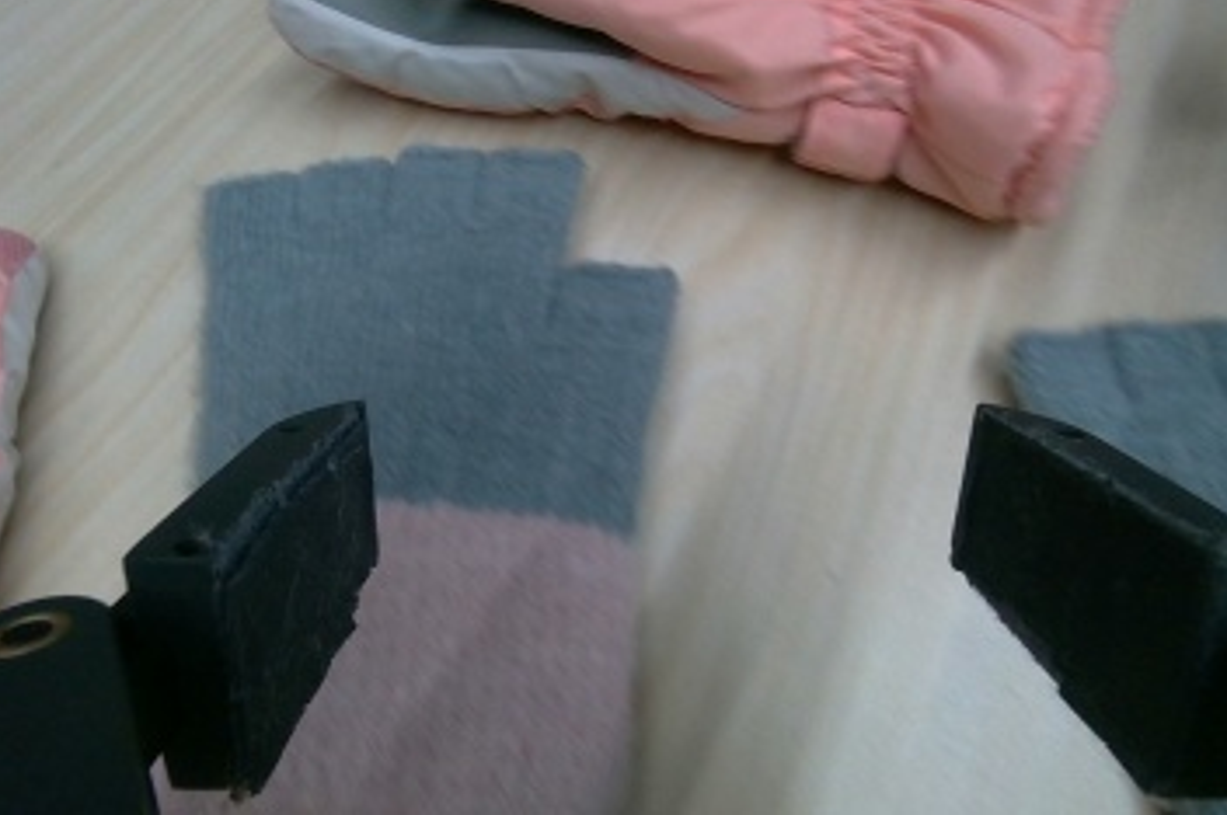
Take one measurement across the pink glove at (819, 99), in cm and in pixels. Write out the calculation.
Real span ~ 16.0 cm
Edge pixels: (420, 99), (1106, 99)
Apparent span = 1106 - 420 = 686 px
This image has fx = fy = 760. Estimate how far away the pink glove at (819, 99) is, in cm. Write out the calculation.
Distance = focal length * real span / apparent span = 760 * 16.0 / 686 = 17.7 cm
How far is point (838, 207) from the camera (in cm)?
19.6
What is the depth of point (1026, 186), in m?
0.163
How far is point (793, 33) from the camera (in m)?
0.168
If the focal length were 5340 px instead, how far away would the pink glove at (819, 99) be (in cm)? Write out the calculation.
Distance = focal length * real span / apparent span = 5340 * 16.0 / 686 = 124.5 cm
